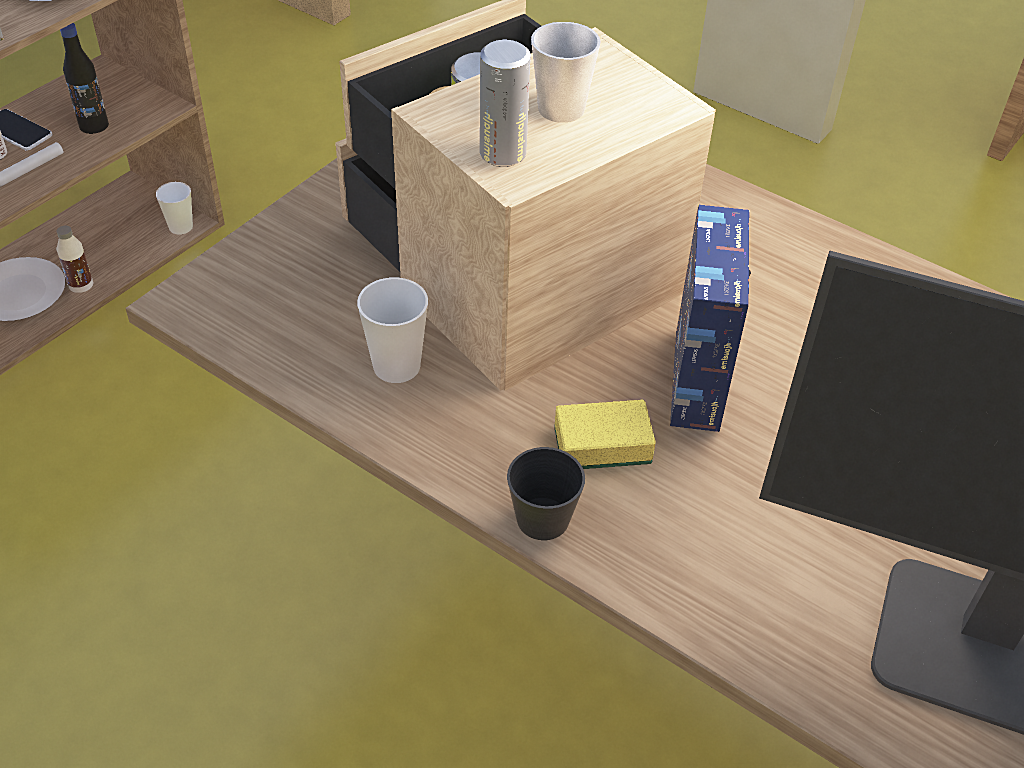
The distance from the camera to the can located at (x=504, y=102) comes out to 1.31 m.
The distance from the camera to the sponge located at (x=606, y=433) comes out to 1.45 m.
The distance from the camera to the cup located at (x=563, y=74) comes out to 1.38 m.
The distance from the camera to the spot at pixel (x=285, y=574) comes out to 2.21 m.
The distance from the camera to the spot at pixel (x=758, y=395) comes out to 1.55 m.
